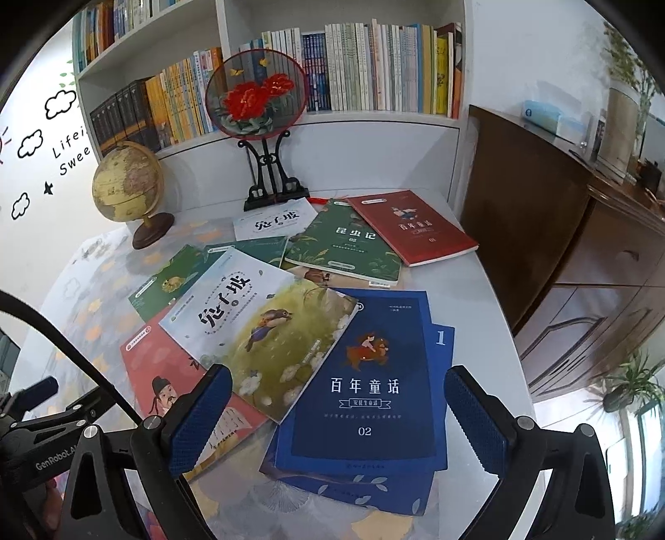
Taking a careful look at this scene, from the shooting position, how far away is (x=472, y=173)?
1.549 feet

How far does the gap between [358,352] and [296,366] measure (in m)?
0.066

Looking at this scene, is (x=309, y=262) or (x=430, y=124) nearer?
(x=309, y=262)

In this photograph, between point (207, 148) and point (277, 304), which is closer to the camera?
point (277, 304)

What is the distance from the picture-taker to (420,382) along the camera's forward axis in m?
0.237

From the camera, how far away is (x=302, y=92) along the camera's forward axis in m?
0.369

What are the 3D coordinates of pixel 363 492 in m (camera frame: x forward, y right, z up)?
(0.173, 0.025, -0.177)

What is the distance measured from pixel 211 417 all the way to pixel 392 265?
12.17 inches

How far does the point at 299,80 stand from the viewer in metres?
0.348

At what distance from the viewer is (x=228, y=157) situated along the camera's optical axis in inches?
19.06

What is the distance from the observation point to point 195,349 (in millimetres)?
258

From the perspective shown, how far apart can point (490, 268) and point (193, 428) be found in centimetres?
51.8

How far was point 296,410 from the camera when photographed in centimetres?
22.4

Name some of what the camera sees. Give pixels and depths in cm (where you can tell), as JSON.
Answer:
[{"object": "potted plant", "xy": [627, 120]}, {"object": "pale blue box", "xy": [544, 116]}, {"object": "table", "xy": [478, 291], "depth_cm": 33.1}, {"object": "round fan", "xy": [255, 97], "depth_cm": 35.7}, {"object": "brown wooden cabinet", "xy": [582, 257]}, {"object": "globe", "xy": [127, 182]}]

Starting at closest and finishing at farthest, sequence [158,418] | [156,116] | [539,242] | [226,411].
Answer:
[158,418], [226,411], [539,242], [156,116]

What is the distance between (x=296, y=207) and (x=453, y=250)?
0.309 m

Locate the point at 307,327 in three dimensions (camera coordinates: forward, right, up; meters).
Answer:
(0.275, -0.030, -0.039)

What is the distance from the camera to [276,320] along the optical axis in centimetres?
28.1
